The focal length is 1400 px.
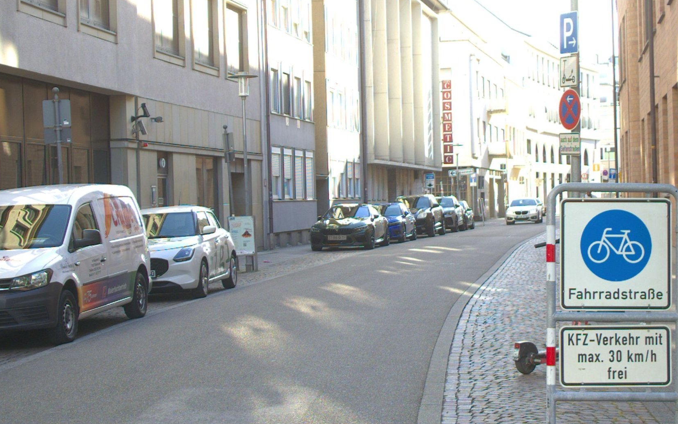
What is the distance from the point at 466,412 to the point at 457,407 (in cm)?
20

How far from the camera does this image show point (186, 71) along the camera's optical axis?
34.0m

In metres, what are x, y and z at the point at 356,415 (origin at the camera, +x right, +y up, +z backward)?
(0.13, -1.43, -9.93)

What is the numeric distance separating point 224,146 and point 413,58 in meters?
33.7

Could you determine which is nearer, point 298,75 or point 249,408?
point 249,408

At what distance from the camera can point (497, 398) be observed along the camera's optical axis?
10.9 metres

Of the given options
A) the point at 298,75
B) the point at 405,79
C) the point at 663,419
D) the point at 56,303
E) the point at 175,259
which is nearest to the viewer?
the point at 663,419

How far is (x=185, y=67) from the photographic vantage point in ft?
112

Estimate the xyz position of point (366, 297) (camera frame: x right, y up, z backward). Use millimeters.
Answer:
(404, -1255, -20652)

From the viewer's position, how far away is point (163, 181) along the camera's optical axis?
32.0m

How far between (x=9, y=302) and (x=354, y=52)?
40.6m

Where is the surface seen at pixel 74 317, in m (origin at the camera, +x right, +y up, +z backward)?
(-2.94, -1.17, -15.54)

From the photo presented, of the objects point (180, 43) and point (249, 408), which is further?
point (180, 43)

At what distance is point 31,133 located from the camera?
83.8 ft

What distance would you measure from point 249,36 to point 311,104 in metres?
7.03

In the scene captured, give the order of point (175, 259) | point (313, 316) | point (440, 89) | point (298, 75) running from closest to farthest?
point (313, 316) < point (175, 259) < point (298, 75) < point (440, 89)

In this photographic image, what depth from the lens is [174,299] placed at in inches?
864

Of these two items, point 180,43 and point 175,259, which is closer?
point 175,259

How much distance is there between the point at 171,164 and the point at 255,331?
17.4 m

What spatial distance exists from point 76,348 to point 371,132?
4323 centimetres

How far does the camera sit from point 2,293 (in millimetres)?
15102

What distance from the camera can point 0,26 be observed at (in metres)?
23.0

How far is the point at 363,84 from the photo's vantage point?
5625 centimetres
